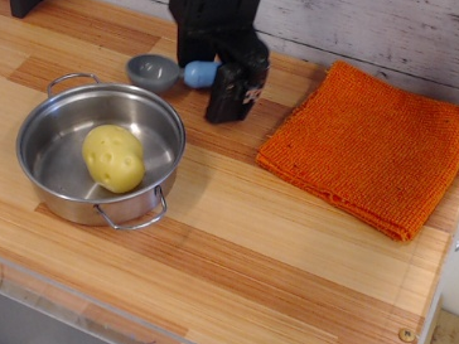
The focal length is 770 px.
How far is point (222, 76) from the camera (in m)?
0.456
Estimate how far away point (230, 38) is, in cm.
44.9
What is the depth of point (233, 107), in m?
0.488
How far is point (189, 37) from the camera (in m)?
0.509
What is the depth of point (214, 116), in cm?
48.0
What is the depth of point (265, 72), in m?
0.459
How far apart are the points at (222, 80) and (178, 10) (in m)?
0.048
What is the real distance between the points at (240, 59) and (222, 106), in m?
0.032
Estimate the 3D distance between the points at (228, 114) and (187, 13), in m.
0.080
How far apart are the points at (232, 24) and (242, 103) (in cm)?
5.6
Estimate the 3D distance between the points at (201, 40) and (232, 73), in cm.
7.4
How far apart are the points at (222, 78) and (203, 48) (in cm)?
7.2
